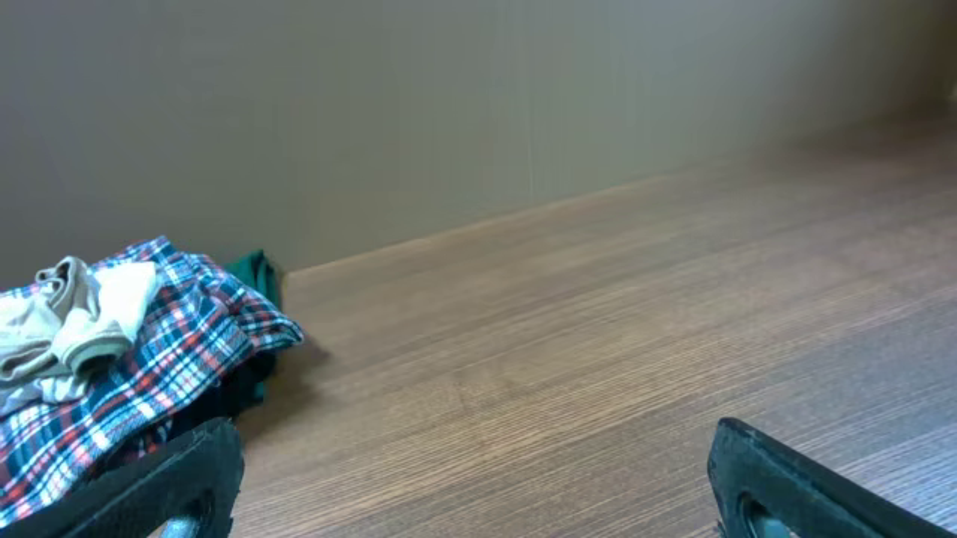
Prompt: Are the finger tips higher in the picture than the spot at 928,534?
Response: Yes.

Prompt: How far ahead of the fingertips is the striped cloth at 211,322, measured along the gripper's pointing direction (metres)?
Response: Approx. 0.218 metres.

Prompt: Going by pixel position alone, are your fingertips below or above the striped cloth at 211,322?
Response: Below.

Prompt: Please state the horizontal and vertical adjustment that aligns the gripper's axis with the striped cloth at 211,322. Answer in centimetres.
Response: 18.9 centimetres left, 11.0 centimetres down.

